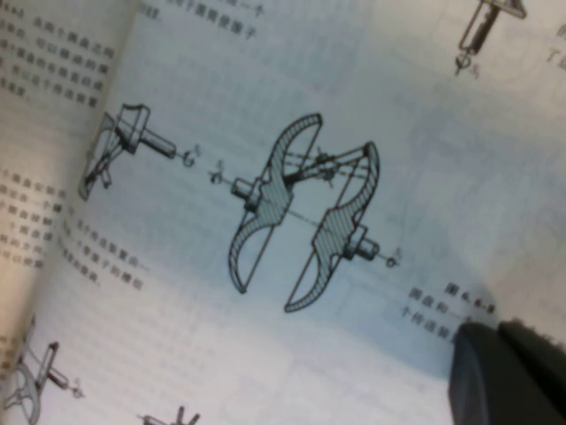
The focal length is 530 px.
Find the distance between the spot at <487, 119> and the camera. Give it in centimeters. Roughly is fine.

11 cm

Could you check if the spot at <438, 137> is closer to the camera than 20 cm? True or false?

true

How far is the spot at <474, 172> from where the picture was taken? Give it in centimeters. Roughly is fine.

11 cm

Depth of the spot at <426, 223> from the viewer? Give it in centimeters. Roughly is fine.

12 cm

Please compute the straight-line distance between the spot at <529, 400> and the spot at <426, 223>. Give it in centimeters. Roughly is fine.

4 cm

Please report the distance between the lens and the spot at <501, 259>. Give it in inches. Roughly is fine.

5 in

